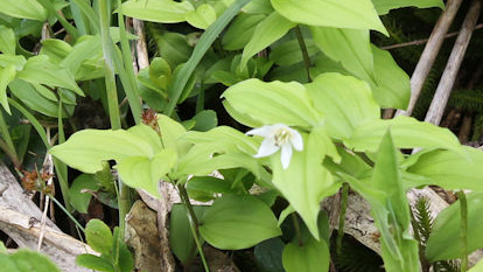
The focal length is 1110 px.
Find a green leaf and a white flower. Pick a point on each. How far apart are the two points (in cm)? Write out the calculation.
Green leaf: at (468, 171), depth ≈ 51.8 cm
White flower: at (278, 141), depth ≈ 49.8 cm
Offset in the image plane ≈ 9.0 cm
Depth offset = 51.8 − 49.8 = 2.0 cm
Distance = √(offset in the image plane² + depth offset²) = √(9.0² + 2.0²) = 9.2 cm
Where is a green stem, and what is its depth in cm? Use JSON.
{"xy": [463, 232], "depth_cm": 52.4}
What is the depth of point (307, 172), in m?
0.48
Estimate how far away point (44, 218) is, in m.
0.63
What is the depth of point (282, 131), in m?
0.50
